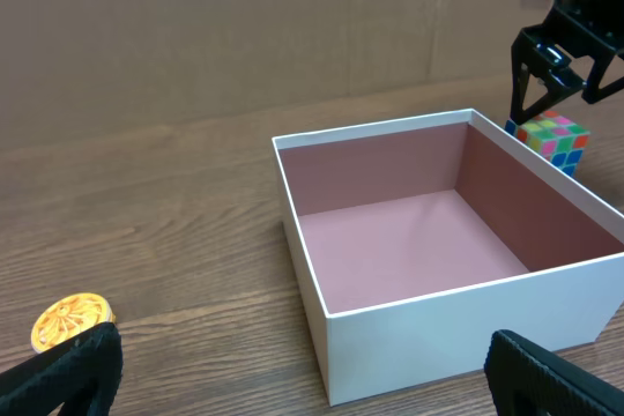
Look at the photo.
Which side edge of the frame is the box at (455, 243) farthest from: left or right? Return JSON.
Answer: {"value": "left"}
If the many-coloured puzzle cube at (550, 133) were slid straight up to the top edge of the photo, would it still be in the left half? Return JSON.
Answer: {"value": "no"}
